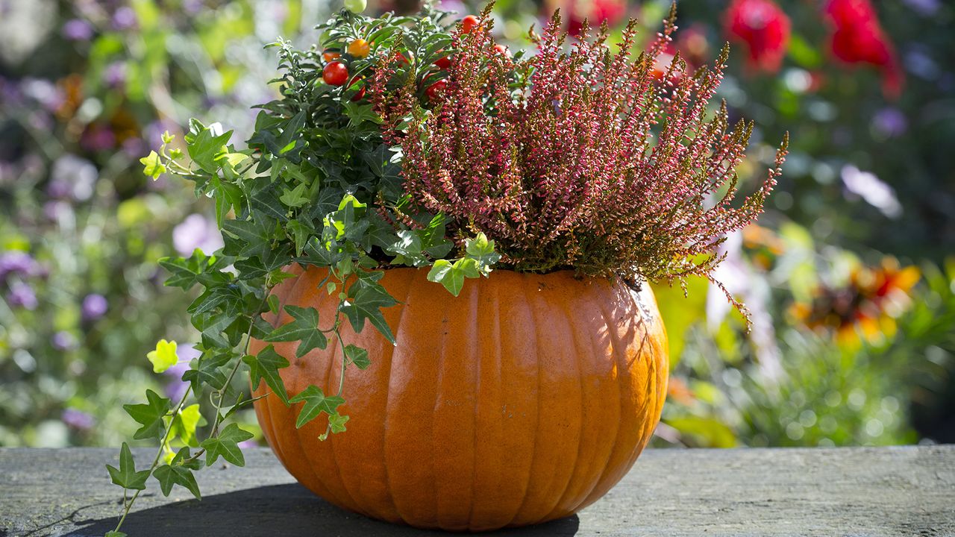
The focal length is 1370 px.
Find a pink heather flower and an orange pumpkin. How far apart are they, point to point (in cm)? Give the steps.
Pink heather flower: at (575, 156), depth: about 90.2 cm
Orange pumpkin: at (477, 398), depth: about 93.4 cm
Difference in the image plane: about 17.5 cm
Depth difference = 93.4 - 90.2 = 3.2 cm
Distance = sqrt(difference in the image plane^2 + depth difference^2) = sqrt(17.5^2 + 3.2^2) = 17.8 cm
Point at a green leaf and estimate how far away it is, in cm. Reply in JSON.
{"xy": [368, 309], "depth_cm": 90.9}
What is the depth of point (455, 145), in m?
0.91
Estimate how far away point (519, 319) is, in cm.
94.7
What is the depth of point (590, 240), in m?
0.95
